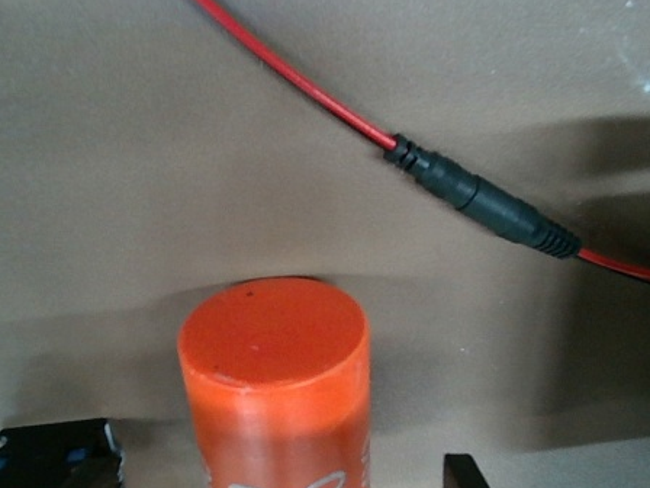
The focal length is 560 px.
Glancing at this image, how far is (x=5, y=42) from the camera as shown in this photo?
122 millimetres

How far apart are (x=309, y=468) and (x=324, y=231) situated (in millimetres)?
59

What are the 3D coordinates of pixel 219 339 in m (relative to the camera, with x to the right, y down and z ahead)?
(-0.025, 0.022, 0.131)

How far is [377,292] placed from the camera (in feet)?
0.528

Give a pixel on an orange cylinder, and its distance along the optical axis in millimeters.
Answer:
(277, 439), 122 millimeters

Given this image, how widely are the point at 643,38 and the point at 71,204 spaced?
14.6 centimetres

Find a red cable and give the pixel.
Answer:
(283, 74)

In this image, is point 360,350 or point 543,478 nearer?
point 360,350

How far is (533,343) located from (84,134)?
5.54 inches

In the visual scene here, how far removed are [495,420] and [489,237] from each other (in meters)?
0.069

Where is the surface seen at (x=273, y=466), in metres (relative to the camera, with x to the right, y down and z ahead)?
(-0.012, 0.050, 0.126)

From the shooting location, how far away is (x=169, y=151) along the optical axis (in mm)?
136

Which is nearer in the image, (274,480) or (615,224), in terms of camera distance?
(274,480)

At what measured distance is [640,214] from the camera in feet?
0.517

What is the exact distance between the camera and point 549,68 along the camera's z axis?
0.452 ft

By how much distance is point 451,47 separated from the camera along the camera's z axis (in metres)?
0.133

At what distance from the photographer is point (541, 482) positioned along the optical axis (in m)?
0.204

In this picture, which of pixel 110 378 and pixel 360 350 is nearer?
pixel 360 350

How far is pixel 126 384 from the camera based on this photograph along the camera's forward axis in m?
0.165
